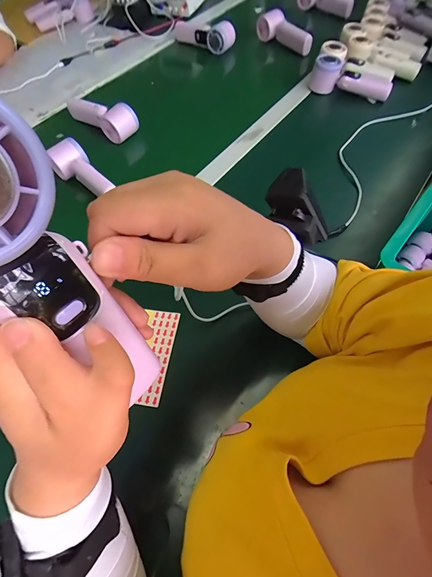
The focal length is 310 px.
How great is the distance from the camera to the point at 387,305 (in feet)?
0.766

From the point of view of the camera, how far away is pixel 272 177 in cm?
65.2

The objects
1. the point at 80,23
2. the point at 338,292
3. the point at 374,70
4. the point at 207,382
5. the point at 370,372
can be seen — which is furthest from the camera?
the point at 80,23

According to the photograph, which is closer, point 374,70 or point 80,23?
point 374,70

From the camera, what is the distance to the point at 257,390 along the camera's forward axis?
475 mm

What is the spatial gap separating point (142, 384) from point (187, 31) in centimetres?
99.4

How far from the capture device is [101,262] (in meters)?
0.142

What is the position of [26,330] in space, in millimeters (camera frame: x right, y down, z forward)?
(-74, 16, 119)

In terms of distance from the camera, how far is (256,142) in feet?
2.039

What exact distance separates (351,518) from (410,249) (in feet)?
2.330

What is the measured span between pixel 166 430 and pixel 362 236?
0.419 m

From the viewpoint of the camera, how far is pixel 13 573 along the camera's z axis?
156 millimetres

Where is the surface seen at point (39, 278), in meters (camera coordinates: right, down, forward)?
(-0.083, -0.005, 0.143)

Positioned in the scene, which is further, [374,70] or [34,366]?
[374,70]

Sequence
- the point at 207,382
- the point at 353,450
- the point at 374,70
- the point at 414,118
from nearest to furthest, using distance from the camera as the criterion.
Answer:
the point at 353,450, the point at 207,382, the point at 414,118, the point at 374,70

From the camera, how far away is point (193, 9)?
98.4cm

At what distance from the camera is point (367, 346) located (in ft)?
0.817

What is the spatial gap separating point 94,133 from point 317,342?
62.8cm

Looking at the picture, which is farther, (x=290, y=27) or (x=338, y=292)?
(x=290, y=27)

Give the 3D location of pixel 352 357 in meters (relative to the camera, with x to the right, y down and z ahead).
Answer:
(0.117, 0.059, 0.261)

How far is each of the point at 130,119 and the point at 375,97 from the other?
0.509 metres

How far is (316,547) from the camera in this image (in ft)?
0.549

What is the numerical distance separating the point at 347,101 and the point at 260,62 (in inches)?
15.68
